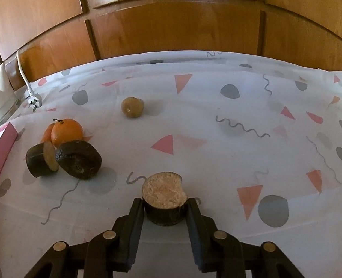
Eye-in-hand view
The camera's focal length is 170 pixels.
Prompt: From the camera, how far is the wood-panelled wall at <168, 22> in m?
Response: 0.299 m

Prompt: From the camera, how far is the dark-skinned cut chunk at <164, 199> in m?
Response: 0.102 m

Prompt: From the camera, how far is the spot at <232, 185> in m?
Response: 0.130 m

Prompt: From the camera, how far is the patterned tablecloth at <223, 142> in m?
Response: 0.166 m

